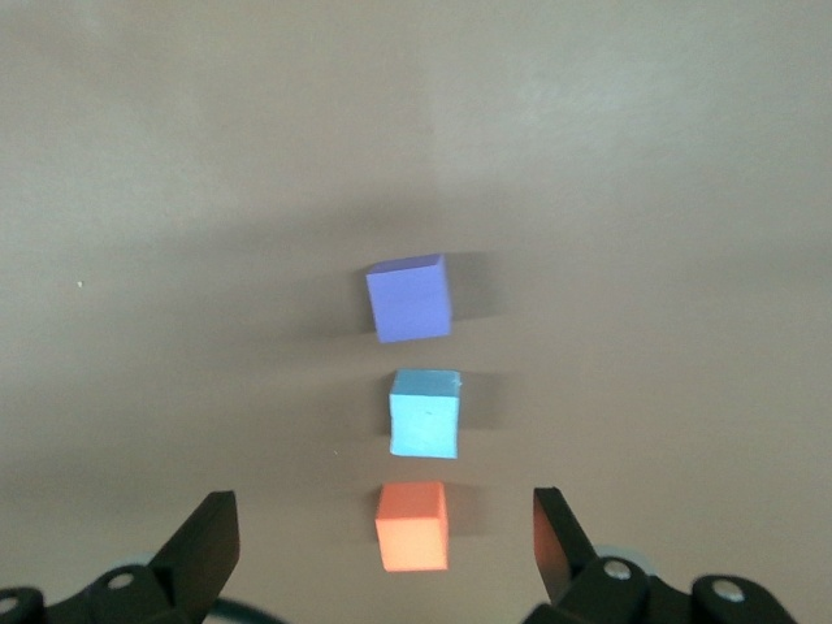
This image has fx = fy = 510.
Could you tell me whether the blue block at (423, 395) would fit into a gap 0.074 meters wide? yes
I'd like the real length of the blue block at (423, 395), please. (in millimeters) 82 millimeters
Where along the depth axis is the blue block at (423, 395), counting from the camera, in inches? 17.5 inches
